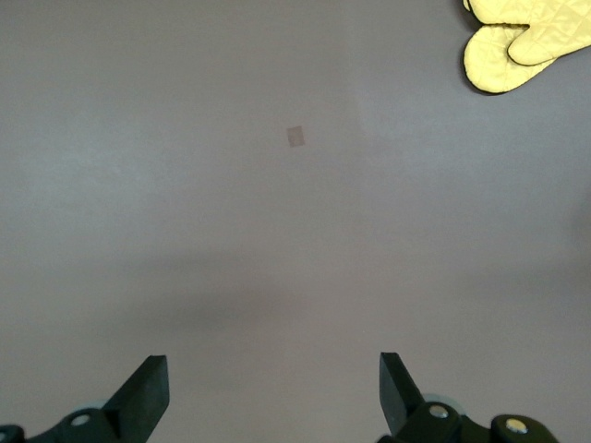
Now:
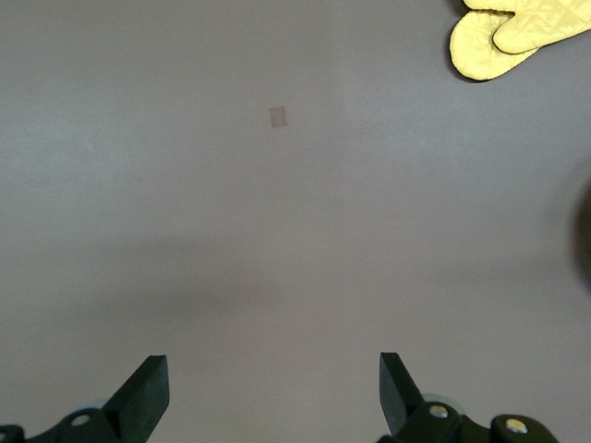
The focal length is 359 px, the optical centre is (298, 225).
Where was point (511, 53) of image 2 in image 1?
[527, 65]
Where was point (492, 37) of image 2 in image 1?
[507, 50]
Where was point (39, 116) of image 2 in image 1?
[72, 144]
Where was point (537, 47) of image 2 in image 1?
[555, 57]
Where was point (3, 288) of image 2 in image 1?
[39, 307]
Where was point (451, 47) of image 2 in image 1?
[465, 62]
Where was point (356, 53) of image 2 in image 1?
[371, 72]
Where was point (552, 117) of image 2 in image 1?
[574, 126]
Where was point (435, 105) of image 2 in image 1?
[451, 119]
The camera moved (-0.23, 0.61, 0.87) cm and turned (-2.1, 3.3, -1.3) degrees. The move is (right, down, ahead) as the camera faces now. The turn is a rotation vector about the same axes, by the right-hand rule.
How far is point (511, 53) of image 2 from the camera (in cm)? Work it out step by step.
Same point in image 1: (527, 65)
Lens distortion: small
With the camera's turn undone = (527, 65) rotated by (2.1, -3.3, 1.3) degrees = (506, 60)
Parallax in y = 60 - 53 = 7 px, too small to triangulate
Depth: about 51.4 cm
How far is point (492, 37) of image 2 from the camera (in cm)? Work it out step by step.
Same point in image 1: (507, 50)
Lens distortion: small
With the camera's turn undone = (507, 50) rotated by (2.1, -3.3, 1.3) degrees = (488, 44)
Parallax in y = 44 - 37 = 7 px, too small to triangulate
Depth: about 51.5 cm
